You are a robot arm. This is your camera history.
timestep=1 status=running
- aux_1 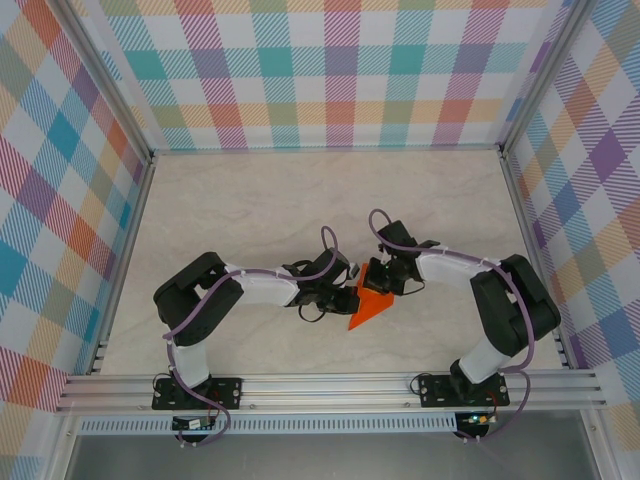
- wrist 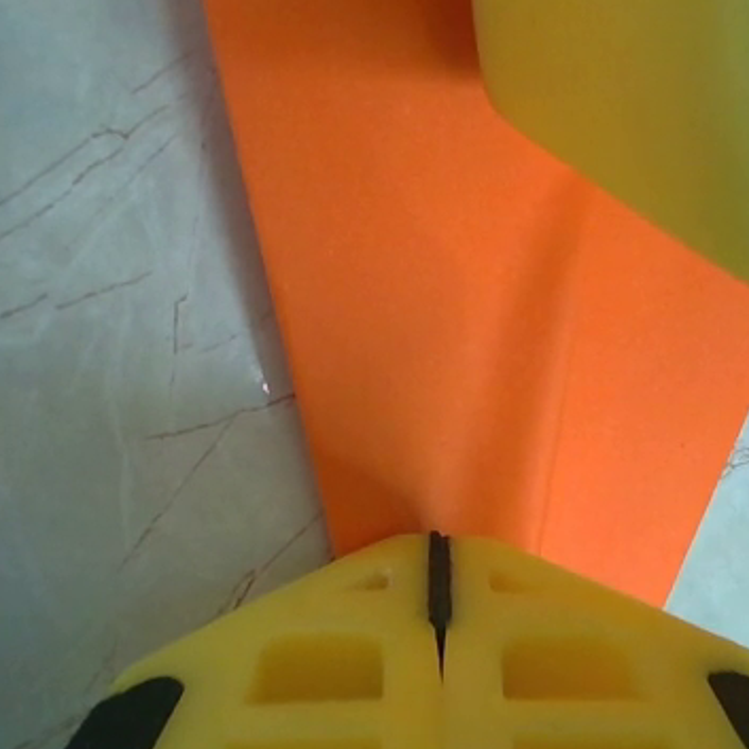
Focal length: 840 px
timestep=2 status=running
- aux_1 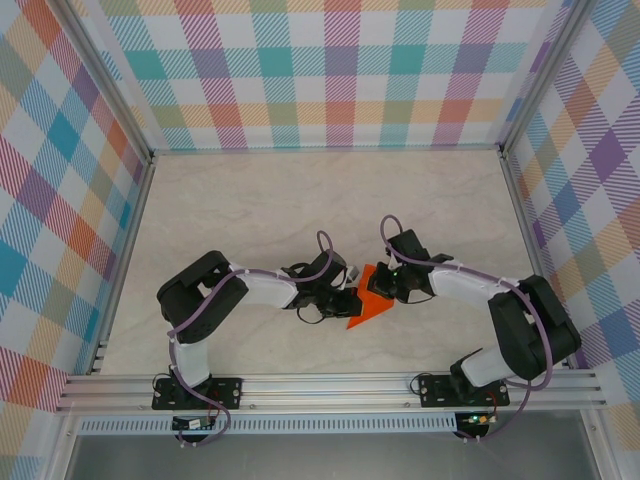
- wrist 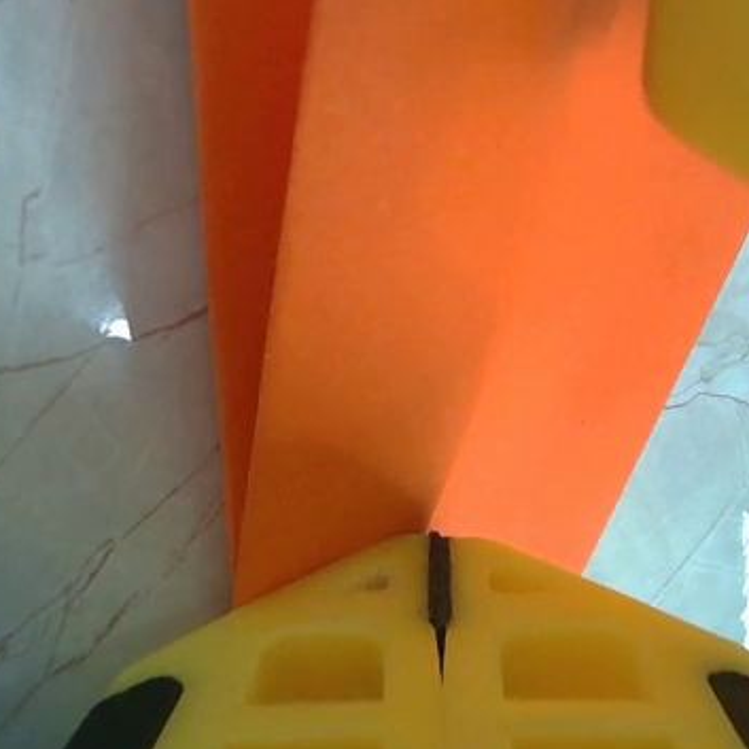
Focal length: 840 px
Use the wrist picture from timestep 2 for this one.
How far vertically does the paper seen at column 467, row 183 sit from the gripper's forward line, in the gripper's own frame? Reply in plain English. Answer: 4.4 centimetres up.
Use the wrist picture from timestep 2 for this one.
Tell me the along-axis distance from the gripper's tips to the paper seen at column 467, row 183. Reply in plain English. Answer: Roughly 0.9 centimetres ahead of the tips.
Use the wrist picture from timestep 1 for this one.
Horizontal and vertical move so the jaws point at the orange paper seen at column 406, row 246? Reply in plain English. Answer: Shift 0.4 centimetres to the left and 3.7 centimetres up.
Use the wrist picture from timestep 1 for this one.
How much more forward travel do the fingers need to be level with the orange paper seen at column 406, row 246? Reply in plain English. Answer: Roughly 0.9 centimetres ahead of the tips.
